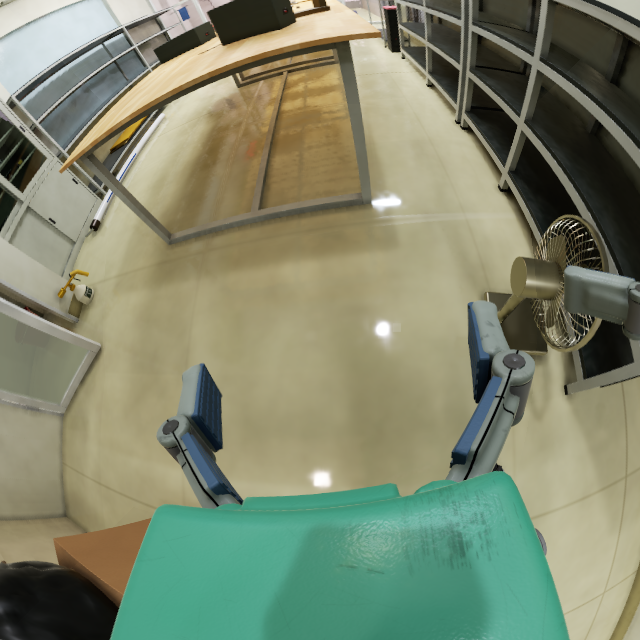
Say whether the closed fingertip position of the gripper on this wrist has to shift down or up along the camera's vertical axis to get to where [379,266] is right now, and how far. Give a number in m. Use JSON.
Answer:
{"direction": "up", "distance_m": 0.217}

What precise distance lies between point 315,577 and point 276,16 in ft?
3.989

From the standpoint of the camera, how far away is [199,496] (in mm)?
66

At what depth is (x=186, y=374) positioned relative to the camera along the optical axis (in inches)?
4.79

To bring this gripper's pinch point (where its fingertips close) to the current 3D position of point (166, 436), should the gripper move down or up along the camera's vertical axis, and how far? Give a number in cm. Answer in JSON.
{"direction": "down", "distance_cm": 2.6}

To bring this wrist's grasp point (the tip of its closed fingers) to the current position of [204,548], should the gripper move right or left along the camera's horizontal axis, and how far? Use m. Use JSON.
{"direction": "left", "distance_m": 0.027}

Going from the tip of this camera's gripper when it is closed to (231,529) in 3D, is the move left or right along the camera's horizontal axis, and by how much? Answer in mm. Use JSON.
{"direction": "left", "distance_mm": 22}

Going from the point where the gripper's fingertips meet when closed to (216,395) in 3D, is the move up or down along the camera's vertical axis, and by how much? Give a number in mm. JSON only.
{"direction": "down", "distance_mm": 21}

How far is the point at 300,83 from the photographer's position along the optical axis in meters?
1.815

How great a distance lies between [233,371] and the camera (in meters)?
0.984

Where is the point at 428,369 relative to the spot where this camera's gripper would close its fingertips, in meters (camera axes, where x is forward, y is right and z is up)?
(0.715, 0.346, -0.144)

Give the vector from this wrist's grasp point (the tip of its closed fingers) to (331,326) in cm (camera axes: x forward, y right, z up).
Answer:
(83.9, 3.3, -0.6)

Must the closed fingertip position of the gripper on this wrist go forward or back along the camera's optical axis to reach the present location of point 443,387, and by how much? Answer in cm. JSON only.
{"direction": "forward", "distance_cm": 68.4}

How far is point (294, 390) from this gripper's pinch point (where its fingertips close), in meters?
0.822

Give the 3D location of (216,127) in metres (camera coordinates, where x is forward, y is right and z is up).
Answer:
(1.776, -0.850, 1.580)

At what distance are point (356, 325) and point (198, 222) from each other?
3.377ft

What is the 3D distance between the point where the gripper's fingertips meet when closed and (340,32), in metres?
0.806

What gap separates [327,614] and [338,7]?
1743 millimetres

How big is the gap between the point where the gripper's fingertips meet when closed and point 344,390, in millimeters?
785

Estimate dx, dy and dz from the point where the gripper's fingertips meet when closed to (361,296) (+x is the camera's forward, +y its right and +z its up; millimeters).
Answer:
(855, 142, 101)
